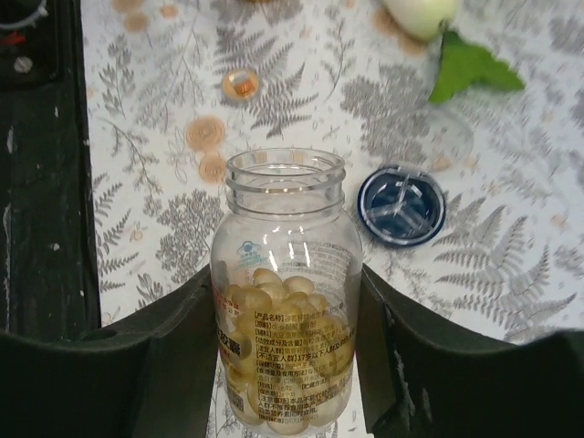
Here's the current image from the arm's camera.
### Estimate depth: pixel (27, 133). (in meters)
0.359 meters, roughly.

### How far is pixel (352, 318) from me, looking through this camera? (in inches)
Estimated at 4.5 inches.

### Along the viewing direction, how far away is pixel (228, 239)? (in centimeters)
Its depth is about 10.5 centimeters.

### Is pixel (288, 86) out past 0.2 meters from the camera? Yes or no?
yes

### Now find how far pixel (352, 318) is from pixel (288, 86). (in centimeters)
Somewhere around 30.4 centimeters.

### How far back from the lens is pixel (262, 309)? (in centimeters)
Close to 10.0 centimeters.

